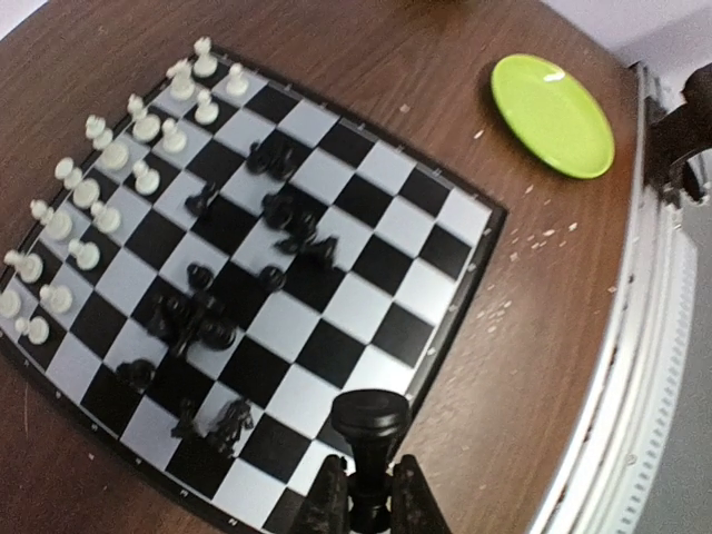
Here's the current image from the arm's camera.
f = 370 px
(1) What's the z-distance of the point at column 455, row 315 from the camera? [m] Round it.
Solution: 0.23 metres.
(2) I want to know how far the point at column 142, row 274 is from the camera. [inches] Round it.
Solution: 8 inches.
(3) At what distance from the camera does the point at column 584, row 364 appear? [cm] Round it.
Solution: 26 centimetres.
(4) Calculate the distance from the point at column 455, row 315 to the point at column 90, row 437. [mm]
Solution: 237 millimetres.
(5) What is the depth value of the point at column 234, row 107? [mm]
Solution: 238 millimetres.
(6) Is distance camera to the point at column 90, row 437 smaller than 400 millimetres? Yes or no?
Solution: Yes.
